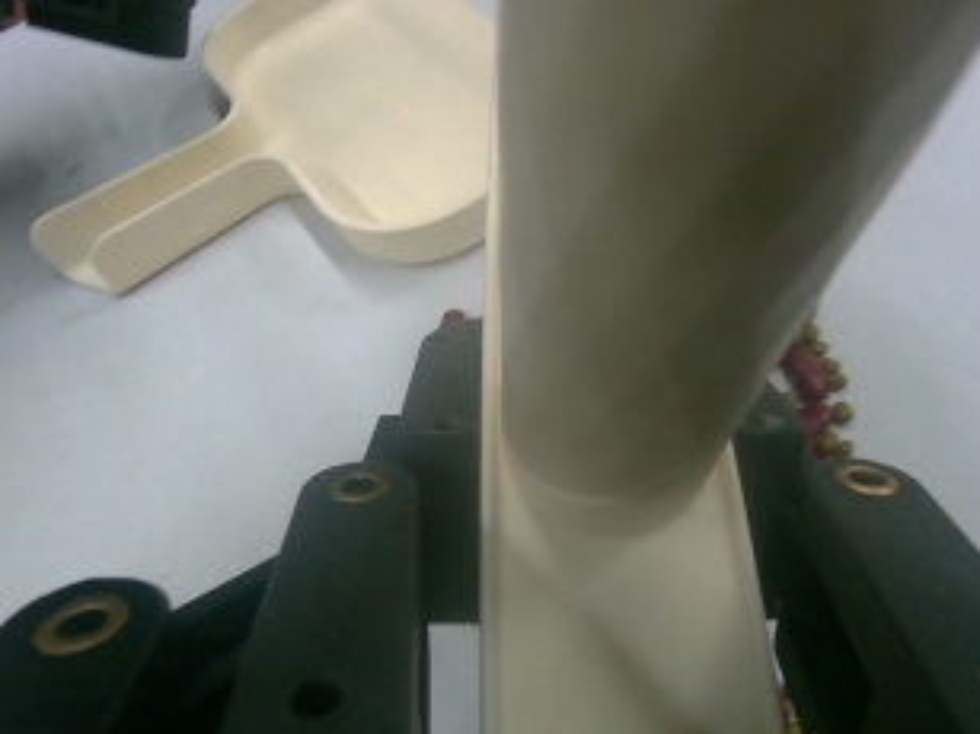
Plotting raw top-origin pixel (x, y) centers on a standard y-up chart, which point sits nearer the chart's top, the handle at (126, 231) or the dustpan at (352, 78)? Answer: the handle
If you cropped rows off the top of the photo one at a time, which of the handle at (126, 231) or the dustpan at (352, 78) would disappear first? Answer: the dustpan
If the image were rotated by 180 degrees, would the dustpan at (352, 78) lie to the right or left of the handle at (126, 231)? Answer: left
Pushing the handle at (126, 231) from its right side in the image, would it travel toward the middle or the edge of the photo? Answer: the edge
